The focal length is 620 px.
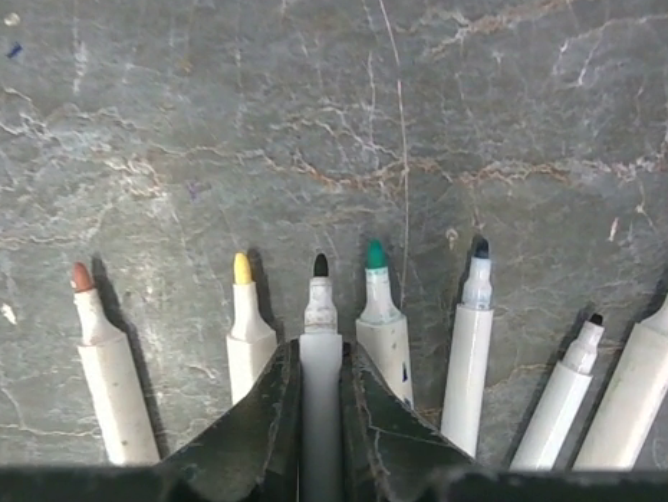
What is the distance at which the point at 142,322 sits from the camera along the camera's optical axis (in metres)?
0.16

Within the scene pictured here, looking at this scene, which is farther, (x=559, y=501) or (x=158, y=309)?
(x=158, y=309)

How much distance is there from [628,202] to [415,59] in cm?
6.2

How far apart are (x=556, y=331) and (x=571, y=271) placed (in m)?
0.02

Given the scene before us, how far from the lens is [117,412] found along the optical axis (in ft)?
0.52

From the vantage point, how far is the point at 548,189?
0.500ft

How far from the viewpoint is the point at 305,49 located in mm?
152

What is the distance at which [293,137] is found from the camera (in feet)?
0.51

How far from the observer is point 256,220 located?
0.517 ft

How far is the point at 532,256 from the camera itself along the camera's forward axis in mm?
155

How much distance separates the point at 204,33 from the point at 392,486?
122mm

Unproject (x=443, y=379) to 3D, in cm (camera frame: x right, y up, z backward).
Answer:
(2.8, -3.3, -16.0)

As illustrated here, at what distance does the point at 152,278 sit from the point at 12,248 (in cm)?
3.8

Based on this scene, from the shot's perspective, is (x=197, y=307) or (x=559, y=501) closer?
(x=559, y=501)

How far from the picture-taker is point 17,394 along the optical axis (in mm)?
168

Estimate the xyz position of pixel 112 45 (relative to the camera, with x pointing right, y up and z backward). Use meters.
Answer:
(-0.054, 0.050, -0.154)

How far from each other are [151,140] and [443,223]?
0.08m

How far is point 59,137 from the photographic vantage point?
0.16 metres

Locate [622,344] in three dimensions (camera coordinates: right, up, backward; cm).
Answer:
(7.3, -2.4, -15.6)

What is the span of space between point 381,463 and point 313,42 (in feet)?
0.35

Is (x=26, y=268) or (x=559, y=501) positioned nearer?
(x=559, y=501)
